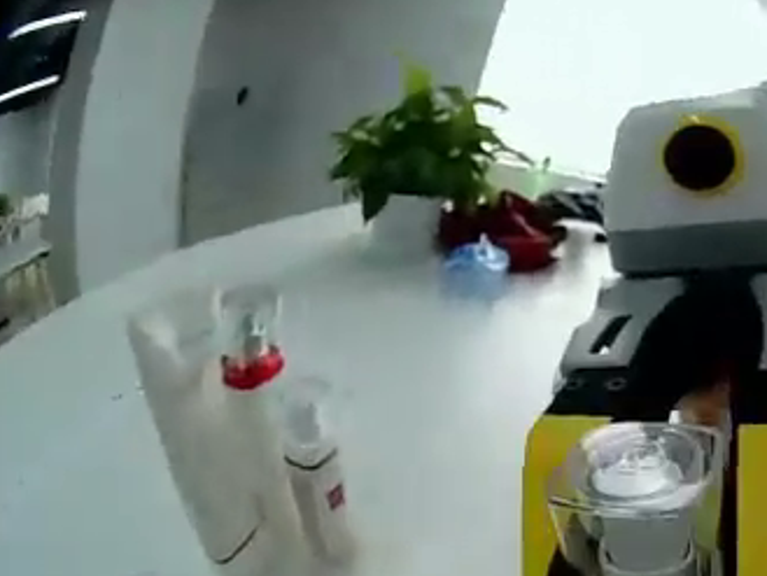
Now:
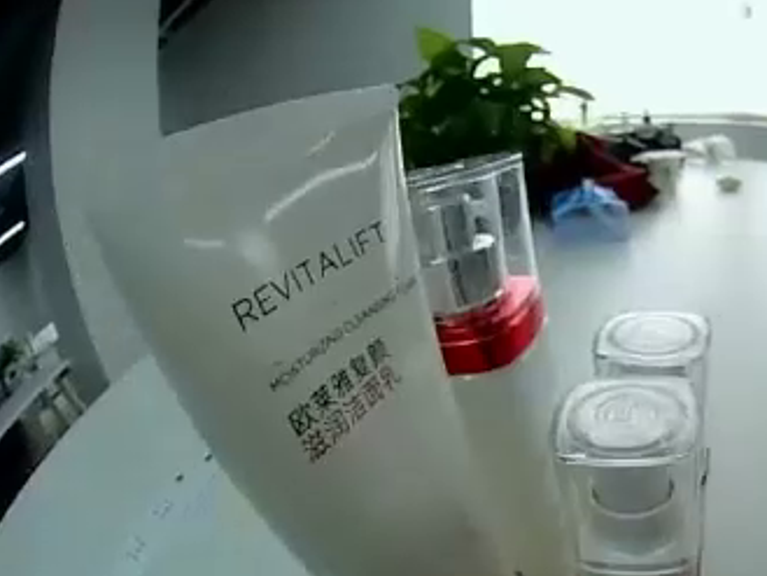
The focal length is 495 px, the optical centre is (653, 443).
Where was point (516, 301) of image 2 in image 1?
[265, 362]
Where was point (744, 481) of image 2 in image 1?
[428, 496]
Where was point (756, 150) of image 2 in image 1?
hidden
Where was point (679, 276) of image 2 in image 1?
[507, 341]
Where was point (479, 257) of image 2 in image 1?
[252, 340]
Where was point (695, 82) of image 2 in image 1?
hidden
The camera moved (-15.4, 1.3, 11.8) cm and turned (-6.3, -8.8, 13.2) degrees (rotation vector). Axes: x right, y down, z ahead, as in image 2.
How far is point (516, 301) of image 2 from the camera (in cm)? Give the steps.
Match in image 1: (265, 362)
Lens distortion: too large to triangulate
Estimated depth ≈ 11.7 cm
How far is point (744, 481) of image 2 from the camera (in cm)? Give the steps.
Match in image 1: (428, 496)
Lens distortion: too large to triangulate
Estimated depth ≈ 25.3 cm
